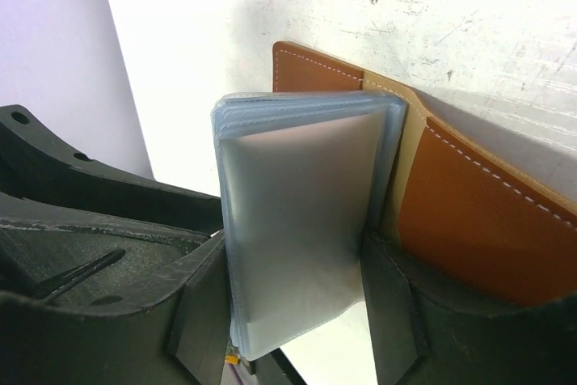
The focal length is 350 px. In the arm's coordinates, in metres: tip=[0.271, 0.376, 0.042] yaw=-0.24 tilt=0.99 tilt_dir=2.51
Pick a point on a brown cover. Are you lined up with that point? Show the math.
Brown cover: at (474, 218)
Spot straight below the gripper: (355, 208)
Error right in the image ~ 0.059 m
Error up in the image ~ 0.033 m (measured parallel to the ground, though from here the point appears below the landing spot)
Image right, in the arm's axes = (cos(yaw), sin(yaw)) = (cos(-0.24), sin(-0.24)) = (0.971, -0.238)
Image up, in the arm's axes = (-sin(yaw), cos(yaw)) = (0.238, 0.971)
Move = error right * image right + error up * image up = 0.059 * (0.971, -0.238) + 0.033 * (0.238, 0.971) = (0.065, 0.018) m
Goal = tip + move = (0.271, 0.376) + (0.065, 0.018) = (0.336, 0.394) m
Length of the move = sqrt(0.065**2 + 0.018**2) = 0.067 m
Lined up (within 0.02 m)? 0.067 >= 0.02, so no
